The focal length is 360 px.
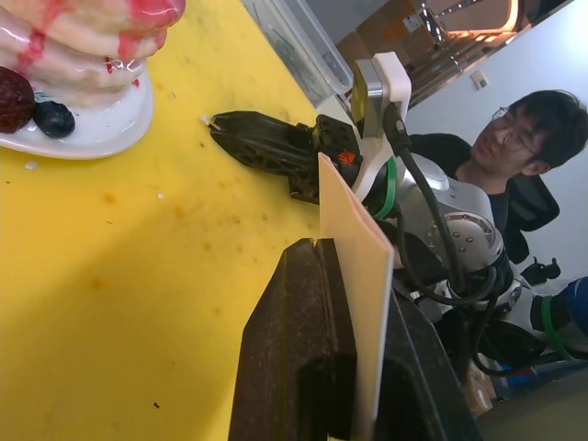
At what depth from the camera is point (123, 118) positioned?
0.167m

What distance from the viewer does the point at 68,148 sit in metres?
0.138

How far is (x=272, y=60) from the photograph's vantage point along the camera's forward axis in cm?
41.6

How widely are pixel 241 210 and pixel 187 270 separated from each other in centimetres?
6.6

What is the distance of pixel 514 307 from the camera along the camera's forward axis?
0.309 metres

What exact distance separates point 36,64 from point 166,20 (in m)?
0.049

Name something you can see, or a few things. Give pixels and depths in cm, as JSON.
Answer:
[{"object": "person", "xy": [515, 138], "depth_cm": 89.3}]

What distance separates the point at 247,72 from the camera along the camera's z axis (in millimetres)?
338

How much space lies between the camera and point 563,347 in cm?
28.0

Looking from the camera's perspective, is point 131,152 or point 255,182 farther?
point 255,182

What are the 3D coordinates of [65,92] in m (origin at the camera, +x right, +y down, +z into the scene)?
(-0.088, -0.049, 0.137)

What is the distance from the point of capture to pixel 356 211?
0.063m

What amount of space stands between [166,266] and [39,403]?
0.068 m

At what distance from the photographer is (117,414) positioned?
115 mm

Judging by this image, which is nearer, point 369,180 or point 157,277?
point 157,277

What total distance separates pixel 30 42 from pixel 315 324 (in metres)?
0.132

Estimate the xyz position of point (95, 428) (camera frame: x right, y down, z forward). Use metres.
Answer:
(-0.061, 0.063, 0.109)
